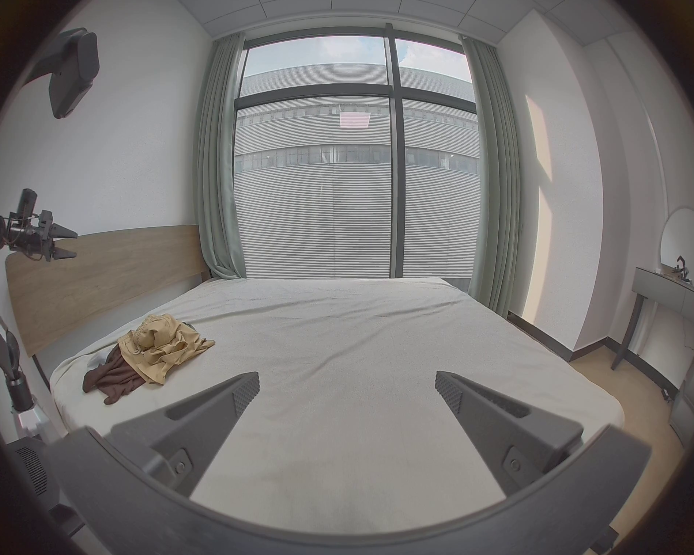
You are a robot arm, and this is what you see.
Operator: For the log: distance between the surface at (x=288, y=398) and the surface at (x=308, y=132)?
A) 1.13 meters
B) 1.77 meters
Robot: B
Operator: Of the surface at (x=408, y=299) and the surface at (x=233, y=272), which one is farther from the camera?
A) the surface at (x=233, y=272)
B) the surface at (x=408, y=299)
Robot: A
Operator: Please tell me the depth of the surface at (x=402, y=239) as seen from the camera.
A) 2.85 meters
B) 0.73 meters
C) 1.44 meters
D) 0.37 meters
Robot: C
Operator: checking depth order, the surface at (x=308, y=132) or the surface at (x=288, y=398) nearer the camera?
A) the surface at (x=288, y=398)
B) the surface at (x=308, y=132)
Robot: A
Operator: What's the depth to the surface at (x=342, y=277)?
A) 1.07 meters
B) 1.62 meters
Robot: B
